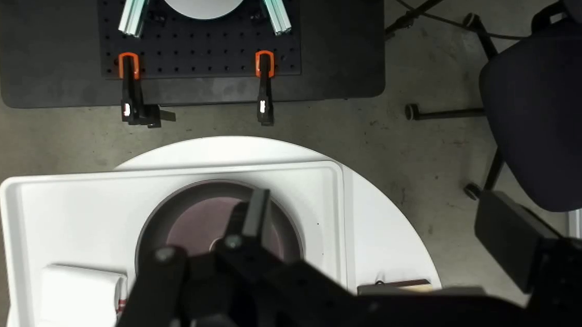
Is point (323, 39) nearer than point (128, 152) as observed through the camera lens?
Yes

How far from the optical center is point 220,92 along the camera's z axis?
2.059 ft

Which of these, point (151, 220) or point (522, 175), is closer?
point (151, 220)

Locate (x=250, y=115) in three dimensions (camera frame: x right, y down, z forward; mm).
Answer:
(-153, -182, 1431)

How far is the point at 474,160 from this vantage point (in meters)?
1.488

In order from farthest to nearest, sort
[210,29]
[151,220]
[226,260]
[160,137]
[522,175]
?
[160,137]
[522,175]
[151,220]
[210,29]
[226,260]

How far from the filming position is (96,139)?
1.423 meters

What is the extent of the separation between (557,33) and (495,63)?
0.163 meters

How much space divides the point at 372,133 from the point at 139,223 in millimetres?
970

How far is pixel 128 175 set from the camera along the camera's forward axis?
744 millimetres

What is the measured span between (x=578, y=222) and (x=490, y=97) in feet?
2.943

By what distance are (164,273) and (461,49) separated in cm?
160.2

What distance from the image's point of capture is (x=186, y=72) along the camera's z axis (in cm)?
61.5

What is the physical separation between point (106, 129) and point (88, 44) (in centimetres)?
87.3

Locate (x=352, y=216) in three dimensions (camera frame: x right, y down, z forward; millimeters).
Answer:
(123, 105, 756)

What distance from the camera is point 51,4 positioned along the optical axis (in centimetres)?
62.1

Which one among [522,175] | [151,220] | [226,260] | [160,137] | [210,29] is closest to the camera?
[226,260]

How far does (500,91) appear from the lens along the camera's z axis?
0.992m

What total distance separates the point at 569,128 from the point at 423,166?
1.805ft

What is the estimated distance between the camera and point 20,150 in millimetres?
1415

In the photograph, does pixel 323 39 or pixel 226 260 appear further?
pixel 323 39

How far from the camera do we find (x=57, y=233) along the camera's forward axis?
2.474 ft

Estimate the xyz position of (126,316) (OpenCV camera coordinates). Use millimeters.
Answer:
(-36, 34, 85)
